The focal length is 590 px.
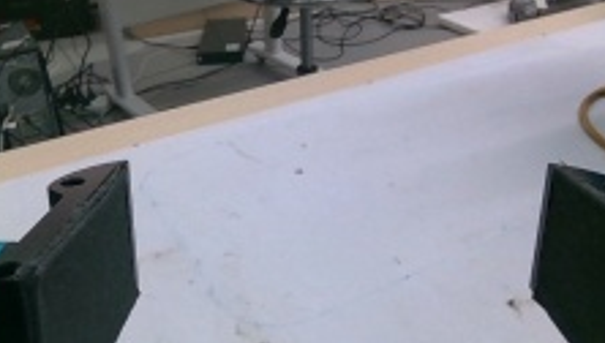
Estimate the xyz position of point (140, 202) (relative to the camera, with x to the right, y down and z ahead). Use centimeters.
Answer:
(-9.9, 1.9, 35.5)

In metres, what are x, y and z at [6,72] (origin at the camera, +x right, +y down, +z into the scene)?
(-0.751, -0.252, 1.466)

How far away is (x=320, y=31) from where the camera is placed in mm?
2508

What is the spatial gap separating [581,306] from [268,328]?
0.188m

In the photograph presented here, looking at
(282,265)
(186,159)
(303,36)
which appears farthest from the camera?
(303,36)

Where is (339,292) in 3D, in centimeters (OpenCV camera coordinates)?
(1.7, 5.8, 28.5)

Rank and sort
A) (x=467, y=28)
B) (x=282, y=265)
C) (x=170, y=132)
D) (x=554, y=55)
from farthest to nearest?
1. (x=467, y=28)
2. (x=554, y=55)
3. (x=170, y=132)
4. (x=282, y=265)

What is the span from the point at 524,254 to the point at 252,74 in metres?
1.925

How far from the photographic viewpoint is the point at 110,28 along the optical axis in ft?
5.668

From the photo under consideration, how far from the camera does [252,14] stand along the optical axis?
2558mm

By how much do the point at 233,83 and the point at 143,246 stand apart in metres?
1.826

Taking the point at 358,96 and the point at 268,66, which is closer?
the point at 358,96

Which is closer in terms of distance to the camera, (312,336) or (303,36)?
(312,336)

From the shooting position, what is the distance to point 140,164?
393mm

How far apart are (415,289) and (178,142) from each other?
207 mm

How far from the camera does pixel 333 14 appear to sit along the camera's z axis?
2.692 metres

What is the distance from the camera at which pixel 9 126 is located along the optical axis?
4.709ft

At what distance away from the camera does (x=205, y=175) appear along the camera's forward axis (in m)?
0.377

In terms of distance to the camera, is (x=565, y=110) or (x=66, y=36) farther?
(x=66, y=36)

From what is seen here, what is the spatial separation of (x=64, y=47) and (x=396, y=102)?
92.12 inches

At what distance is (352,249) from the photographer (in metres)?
0.312

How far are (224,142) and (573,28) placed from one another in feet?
1.272

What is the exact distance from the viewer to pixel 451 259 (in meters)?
0.303
